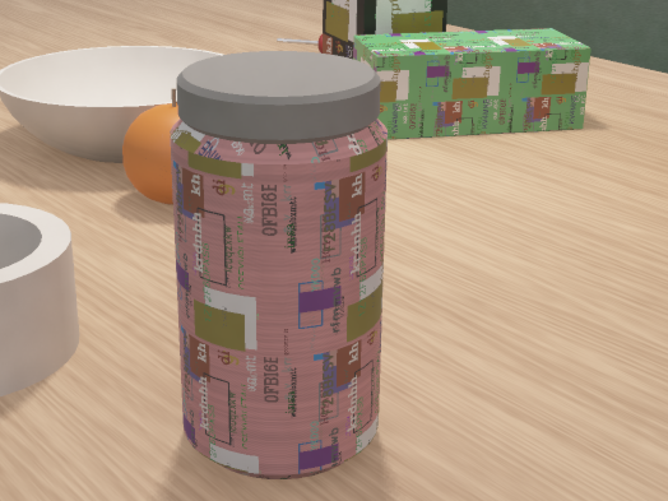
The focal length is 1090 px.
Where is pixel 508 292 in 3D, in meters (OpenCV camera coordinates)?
(0.084, 0.020, 0.530)

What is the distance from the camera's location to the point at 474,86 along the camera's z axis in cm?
75.5

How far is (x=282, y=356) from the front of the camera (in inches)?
14.13

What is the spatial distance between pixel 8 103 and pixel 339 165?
0.399 meters

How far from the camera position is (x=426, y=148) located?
2.429ft

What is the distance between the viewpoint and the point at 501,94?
0.762 meters

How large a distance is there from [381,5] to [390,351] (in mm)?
396

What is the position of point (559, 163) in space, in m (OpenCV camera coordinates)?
(0.147, -0.057, 0.713)

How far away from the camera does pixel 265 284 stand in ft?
1.145

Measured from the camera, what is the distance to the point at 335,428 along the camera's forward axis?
377mm

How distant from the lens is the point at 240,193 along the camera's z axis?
1.110 ft

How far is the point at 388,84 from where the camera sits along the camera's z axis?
742mm

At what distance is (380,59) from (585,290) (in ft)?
0.869

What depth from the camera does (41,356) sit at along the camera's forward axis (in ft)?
1.453

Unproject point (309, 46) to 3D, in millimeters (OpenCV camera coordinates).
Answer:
(-23, -193, 1030)
